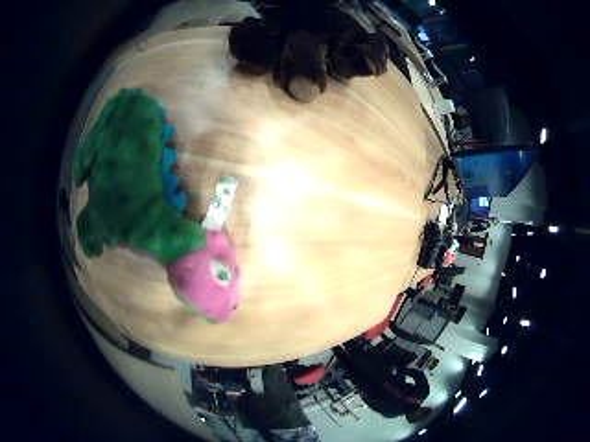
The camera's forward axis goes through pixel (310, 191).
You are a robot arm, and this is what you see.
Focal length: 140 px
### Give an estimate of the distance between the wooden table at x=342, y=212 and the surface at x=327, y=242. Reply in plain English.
The wooden table at x=342, y=212 and the surface at x=327, y=242 sit about 4.3 cm from each other.

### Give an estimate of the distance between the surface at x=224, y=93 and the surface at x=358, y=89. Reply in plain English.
The surface at x=224, y=93 and the surface at x=358, y=89 sit about 20.0 cm from each other.

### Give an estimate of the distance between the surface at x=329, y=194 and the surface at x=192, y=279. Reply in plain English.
The surface at x=329, y=194 and the surface at x=192, y=279 sit about 15.7 cm from each other.

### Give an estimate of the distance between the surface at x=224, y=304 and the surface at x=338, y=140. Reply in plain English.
The surface at x=224, y=304 and the surface at x=338, y=140 sit about 20.7 cm from each other.

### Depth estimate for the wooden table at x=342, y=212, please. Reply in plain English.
The wooden table at x=342, y=212 is at a depth of 18.2 cm.

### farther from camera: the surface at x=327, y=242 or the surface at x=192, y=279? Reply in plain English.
Depth comparison of the surface at x=327, y=242 and the surface at x=192, y=279: the farther is the surface at x=327, y=242.

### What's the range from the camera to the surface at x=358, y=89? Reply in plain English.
The camera sees the surface at x=358, y=89 at a depth of 18.0 cm.

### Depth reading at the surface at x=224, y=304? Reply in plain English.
The surface at x=224, y=304 lies at roughly 7.7 cm from the camera.

